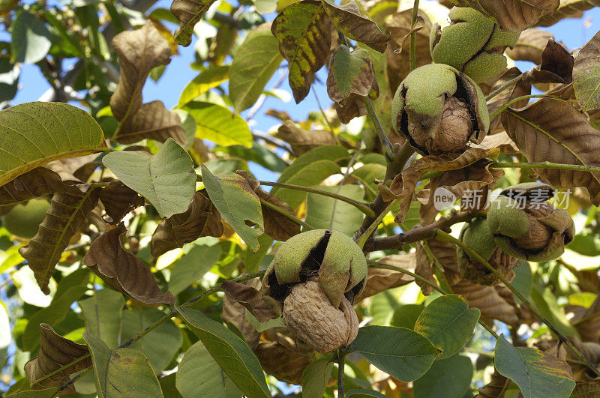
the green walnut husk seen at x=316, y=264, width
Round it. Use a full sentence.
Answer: The true width of the green walnut husk seen at x=316, y=264 is 2 inches.
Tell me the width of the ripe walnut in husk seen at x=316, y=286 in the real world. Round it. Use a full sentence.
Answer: A gripper closing on the ripe walnut in husk seen at x=316, y=286 needs an opening of about 2 inches.
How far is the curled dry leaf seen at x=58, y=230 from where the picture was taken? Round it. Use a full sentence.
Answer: From the lens, the curled dry leaf seen at x=58, y=230 is about 19 inches away.
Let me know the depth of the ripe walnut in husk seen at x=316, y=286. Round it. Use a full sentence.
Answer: Seen from the camera, the ripe walnut in husk seen at x=316, y=286 lies at a depth of 16 inches.
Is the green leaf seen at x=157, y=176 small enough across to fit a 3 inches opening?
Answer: Yep
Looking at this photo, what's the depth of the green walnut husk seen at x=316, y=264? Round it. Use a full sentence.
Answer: The camera depth at the green walnut husk seen at x=316, y=264 is 16 inches.
